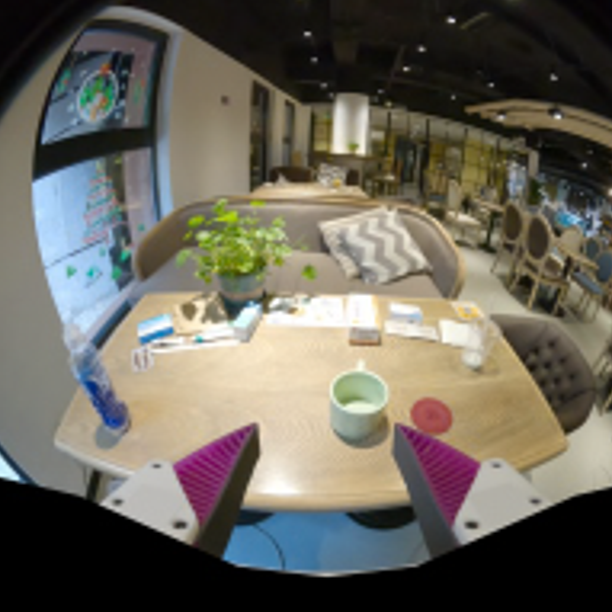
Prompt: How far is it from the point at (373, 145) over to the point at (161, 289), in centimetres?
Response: 575.3 cm.

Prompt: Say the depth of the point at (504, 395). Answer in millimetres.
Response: 508 mm.

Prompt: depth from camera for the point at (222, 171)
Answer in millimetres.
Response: 2629 mm.

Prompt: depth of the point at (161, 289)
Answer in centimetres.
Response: 126.2 cm.

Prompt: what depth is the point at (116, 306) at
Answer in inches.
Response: 57.3 in.

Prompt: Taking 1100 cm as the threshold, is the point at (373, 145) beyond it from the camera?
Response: No.

